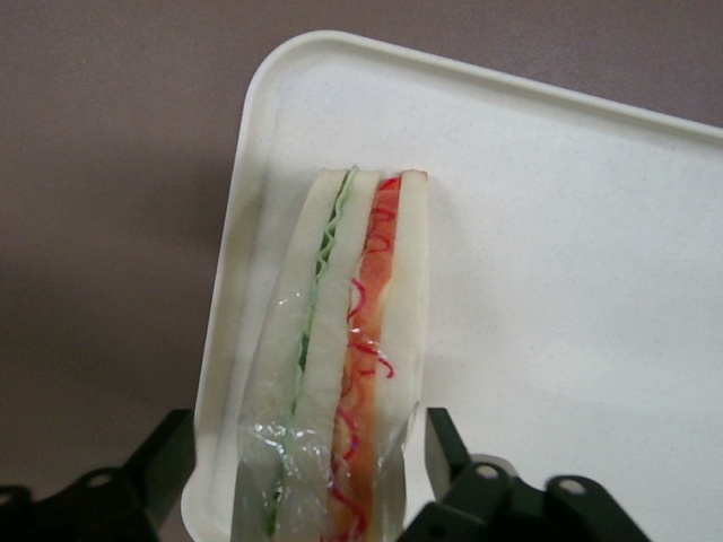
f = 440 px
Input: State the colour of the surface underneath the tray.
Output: Greyish brown
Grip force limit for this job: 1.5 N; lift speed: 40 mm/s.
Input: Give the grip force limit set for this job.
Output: 1.5 N
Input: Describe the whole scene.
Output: A wrapped sandwich with green and reddish-orange fillings rests on a pale tray with rounded corners. The tray sits on a brownish surface, and two black gripper fingers reach in from the bottom edge.
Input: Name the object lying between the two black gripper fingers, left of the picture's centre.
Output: It is a sandwich in clear plastic wrapping.
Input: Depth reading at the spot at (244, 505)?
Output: 4.7 in, roughly.
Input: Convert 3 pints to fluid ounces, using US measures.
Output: 48 US fluid ounces
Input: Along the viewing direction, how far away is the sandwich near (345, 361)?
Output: Looks like 5.2 in.
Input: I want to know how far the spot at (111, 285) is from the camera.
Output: 8.5 in from the camera.
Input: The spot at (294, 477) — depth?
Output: Depth: 4.6 in.
